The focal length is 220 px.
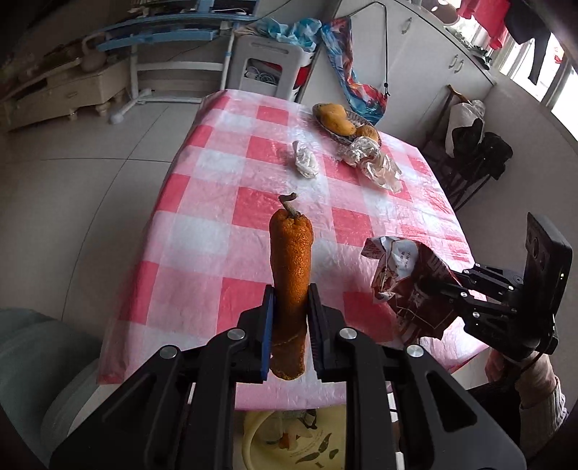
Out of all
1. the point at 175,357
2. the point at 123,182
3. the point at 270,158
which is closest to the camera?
the point at 175,357

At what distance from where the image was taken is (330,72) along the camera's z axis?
92.9cm

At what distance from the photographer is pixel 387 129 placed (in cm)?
122.8

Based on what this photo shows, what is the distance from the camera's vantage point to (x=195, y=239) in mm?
190

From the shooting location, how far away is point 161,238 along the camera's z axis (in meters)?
0.178

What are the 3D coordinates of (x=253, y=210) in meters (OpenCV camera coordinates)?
(-0.036, -0.026, 0.228)

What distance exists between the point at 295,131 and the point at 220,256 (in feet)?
0.837

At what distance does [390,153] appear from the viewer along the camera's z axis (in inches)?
16.19

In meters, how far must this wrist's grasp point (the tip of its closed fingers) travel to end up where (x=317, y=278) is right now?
0.081

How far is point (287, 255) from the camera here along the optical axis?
114 mm

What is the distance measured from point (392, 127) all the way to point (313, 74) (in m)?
0.627

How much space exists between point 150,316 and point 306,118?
0.393 meters

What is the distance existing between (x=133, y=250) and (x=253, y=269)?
22.67 inches

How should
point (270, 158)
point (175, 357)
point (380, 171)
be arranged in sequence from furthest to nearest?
point (380, 171)
point (270, 158)
point (175, 357)

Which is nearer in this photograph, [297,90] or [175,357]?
[175,357]

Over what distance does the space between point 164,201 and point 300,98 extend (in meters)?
1.158

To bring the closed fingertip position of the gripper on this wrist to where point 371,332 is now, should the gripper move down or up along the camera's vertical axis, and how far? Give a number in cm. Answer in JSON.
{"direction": "down", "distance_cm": 5.9}

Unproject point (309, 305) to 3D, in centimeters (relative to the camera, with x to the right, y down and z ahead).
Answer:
(1.1, 3.5, 10.5)

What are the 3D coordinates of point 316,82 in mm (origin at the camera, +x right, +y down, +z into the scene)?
(158, -821, 989)

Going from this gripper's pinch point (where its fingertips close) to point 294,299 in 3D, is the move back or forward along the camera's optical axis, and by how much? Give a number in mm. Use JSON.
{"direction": "back", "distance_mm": 23}

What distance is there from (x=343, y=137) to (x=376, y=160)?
85mm

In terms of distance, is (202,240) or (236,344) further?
(202,240)

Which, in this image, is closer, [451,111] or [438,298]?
[438,298]

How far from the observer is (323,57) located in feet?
2.805

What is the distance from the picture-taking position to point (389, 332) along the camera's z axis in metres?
0.194

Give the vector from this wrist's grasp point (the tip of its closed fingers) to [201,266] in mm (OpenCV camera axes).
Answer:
(-72, -8, 48)

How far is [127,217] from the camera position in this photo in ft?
1.997
